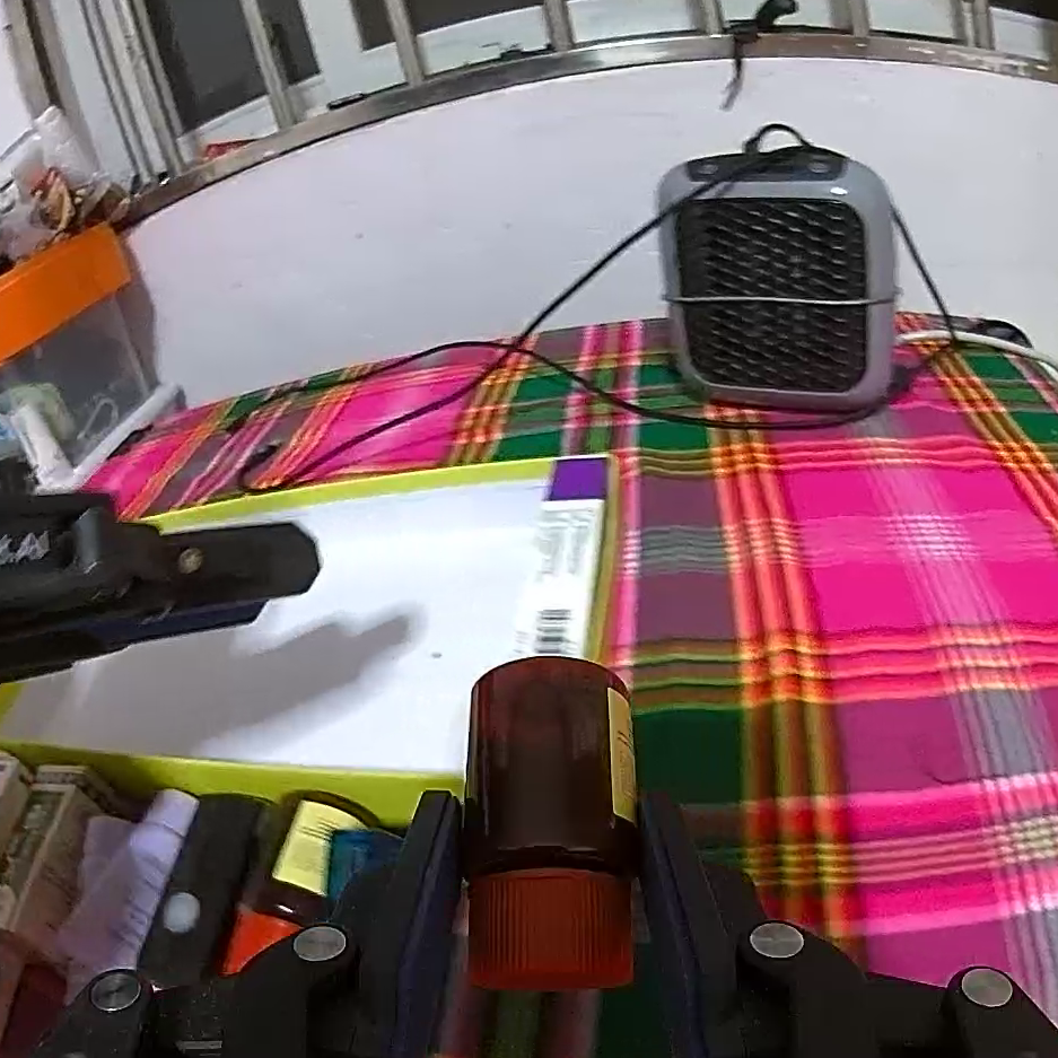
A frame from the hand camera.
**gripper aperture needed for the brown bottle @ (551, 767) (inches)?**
About 1.1 in.

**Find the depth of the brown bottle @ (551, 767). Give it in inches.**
About 4.5 in.

